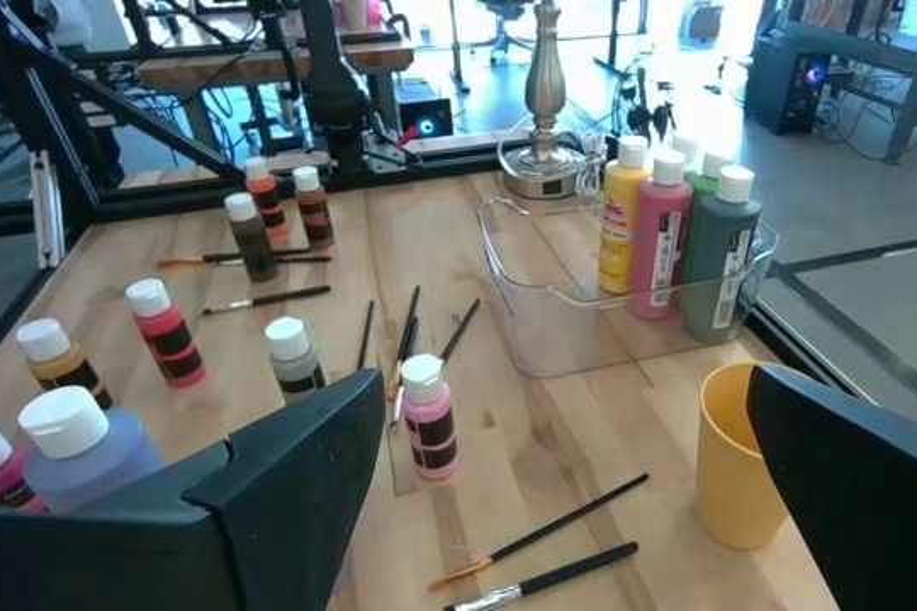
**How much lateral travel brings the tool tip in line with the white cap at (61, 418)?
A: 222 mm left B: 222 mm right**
A: 222 mm left

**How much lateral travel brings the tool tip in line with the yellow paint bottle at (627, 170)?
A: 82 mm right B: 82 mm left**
A: 82 mm right

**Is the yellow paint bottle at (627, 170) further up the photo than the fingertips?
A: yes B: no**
A: yes

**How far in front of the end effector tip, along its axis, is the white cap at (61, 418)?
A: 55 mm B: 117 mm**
B: 117 mm

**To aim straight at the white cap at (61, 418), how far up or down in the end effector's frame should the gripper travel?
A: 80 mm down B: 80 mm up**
A: 80 mm down

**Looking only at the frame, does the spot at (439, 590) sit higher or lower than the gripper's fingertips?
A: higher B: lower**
B: lower

